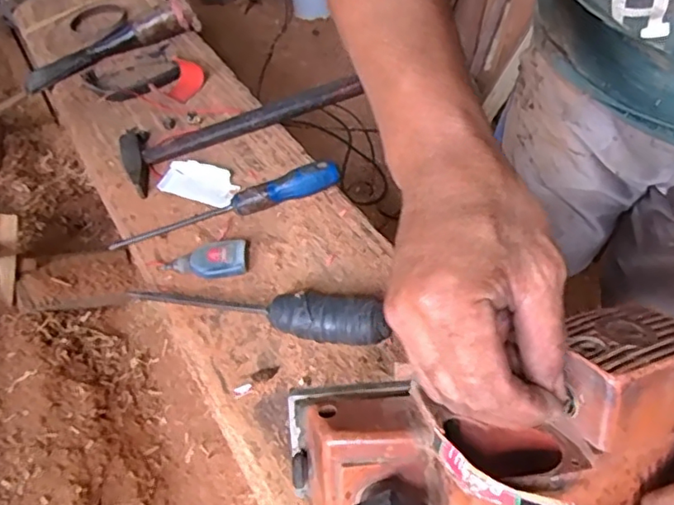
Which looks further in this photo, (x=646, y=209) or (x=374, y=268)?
(x=646, y=209)

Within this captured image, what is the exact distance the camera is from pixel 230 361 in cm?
45.7

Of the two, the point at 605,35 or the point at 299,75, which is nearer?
the point at 605,35

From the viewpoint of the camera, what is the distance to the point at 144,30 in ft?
2.495

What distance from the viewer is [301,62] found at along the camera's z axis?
217.2cm

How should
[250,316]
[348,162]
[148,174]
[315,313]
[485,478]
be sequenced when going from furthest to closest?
[348,162]
[148,174]
[250,316]
[315,313]
[485,478]

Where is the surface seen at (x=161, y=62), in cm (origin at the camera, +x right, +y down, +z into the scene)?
(-22.2, -24.2, 73.8)

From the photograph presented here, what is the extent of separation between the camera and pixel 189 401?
2.144ft

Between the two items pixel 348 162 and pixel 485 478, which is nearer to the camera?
pixel 485 478

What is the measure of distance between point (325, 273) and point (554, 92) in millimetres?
287

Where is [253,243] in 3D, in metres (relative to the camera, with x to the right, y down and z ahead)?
(-0.077, -0.008, 0.536)

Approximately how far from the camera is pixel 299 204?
21.95 inches

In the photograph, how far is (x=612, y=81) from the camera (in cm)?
49.1

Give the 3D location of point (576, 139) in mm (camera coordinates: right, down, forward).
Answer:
(242, -114, 564)

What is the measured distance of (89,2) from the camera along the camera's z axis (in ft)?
2.893

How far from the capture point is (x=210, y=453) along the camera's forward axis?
60.0 cm

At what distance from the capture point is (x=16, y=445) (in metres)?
0.591

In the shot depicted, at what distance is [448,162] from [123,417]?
0.524m

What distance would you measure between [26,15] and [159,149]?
456 millimetres

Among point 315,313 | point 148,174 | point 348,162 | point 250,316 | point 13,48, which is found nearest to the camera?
point 315,313

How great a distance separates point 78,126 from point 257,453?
0.465 metres

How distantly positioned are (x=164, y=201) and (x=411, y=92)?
1.198 ft

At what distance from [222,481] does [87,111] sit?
458 millimetres
